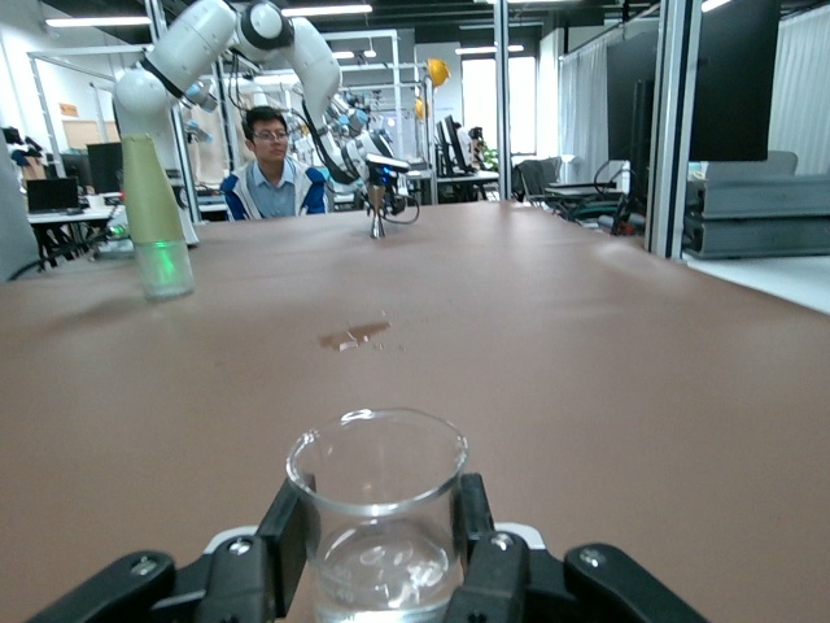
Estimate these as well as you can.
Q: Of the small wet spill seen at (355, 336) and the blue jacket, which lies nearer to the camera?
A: the small wet spill
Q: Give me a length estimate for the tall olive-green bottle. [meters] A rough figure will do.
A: 0.23 meters
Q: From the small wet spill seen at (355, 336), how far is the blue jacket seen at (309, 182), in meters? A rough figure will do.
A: 1.92 meters
